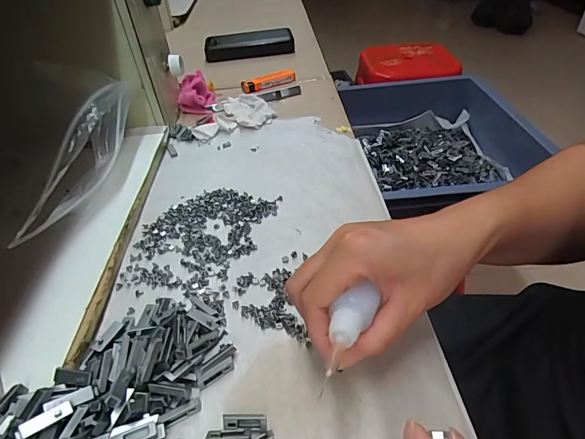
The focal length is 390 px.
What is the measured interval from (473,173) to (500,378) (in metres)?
0.52

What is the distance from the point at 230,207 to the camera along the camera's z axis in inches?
14.11

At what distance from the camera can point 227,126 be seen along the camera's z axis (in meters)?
0.47

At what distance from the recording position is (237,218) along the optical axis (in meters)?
0.35

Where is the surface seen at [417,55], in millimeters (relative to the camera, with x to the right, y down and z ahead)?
(412, -540, 1278)

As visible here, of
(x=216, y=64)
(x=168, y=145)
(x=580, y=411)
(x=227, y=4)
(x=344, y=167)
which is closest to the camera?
(x=580, y=411)

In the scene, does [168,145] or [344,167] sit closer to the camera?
[344,167]

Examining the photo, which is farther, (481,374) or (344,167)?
(344,167)

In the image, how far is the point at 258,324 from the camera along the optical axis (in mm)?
264

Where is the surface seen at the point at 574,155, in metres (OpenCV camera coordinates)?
(0.225, -0.051, 0.310)

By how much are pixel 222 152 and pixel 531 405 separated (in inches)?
14.31

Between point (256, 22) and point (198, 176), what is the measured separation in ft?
2.54

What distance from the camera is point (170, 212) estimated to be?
35.9 cm

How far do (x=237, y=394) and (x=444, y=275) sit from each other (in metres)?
0.14

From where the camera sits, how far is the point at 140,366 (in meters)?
0.23

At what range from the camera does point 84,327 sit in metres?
0.25

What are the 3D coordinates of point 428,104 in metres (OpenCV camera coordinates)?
(0.305, -0.259, 0.871)

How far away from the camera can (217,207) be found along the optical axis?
0.36 m

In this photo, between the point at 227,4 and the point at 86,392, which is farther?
the point at 227,4

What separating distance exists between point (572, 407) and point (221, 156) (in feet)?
1.22

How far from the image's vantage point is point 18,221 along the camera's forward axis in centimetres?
34.6

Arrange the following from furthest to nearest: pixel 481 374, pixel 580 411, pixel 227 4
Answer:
pixel 227 4 > pixel 481 374 > pixel 580 411

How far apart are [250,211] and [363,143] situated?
0.56m
